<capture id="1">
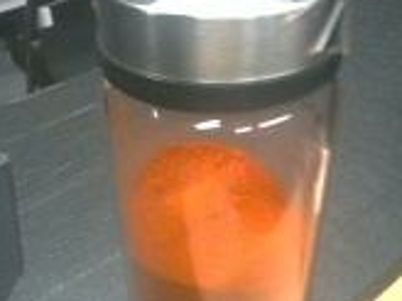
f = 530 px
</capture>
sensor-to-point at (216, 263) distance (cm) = 12.4
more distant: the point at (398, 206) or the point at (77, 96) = point at (77, 96)
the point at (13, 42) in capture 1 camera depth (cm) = 212.9
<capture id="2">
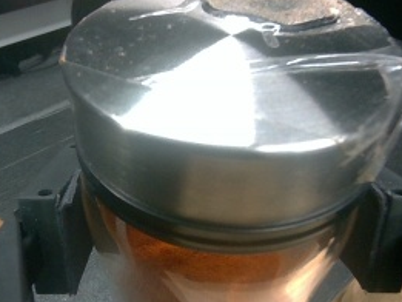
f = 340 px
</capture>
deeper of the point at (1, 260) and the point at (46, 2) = point at (46, 2)
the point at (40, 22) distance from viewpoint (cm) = 174.9
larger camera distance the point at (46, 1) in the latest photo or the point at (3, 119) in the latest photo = point at (46, 1) in the latest photo
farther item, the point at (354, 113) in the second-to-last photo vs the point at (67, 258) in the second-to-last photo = point at (354, 113) in the second-to-last photo
